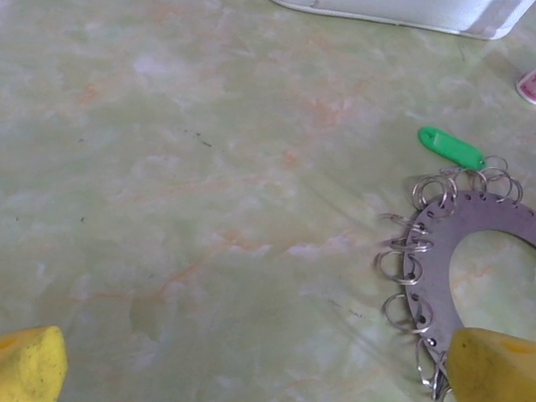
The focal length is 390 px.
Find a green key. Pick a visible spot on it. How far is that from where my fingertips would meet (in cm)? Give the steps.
Where the fingertips would meet: at (256, 323), depth ≈ 9.5 cm
Green key: at (466, 156), depth ≈ 26.2 cm
Ahead = object depth - fingertip depth = 26.2 - 9.5 = 16.7 cm
Right of the fingertips ≈ 14.4 cm
Down from the fingertips ≈ -6.0 cm
Distance = sqrt(ahead^2 + right^2 + down^2) = sqrt(16.7^2 + 14.4^2 + (-6.0)^2) = 22.9 cm
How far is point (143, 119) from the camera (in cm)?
22.4
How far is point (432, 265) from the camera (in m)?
0.217
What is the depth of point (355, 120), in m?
0.261
